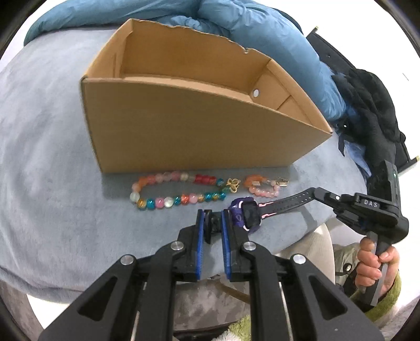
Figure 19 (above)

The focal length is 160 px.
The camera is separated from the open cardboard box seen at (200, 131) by 12.2 centimetres.
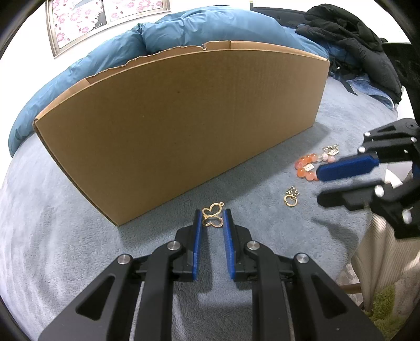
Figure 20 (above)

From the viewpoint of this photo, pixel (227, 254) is 8.2 centimetres away.
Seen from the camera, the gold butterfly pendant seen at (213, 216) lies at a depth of 12.4 centimetres.
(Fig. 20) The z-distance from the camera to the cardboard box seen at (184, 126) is 9.6 centimetres.
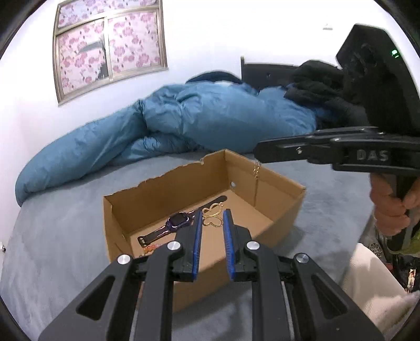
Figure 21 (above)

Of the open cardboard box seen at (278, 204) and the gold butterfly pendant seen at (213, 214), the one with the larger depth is the gold butterfly pendant.
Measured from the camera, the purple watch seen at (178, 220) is 32.9 centimetres away.
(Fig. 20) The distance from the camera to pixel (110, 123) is 6.9 centimetres.
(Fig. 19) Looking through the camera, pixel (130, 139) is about 10.9 centimetres away.
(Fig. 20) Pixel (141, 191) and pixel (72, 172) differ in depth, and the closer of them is pixel (72, 172).
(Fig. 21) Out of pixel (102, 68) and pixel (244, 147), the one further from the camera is pixel (102, 68).
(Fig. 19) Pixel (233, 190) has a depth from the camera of 20.3 centimetres.
